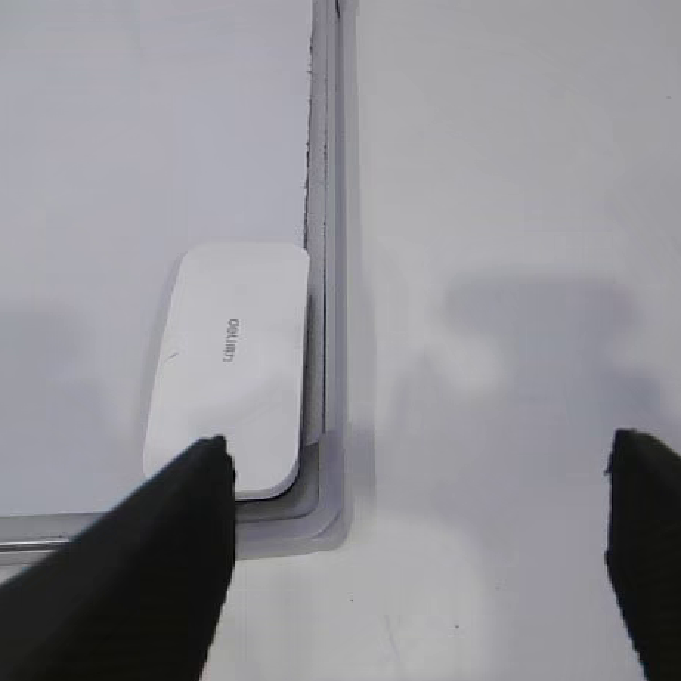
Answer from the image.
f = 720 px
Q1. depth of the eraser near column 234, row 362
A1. Around 30.6cm

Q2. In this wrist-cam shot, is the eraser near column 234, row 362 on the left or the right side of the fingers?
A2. Left

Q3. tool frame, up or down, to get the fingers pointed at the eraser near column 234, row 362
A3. Down

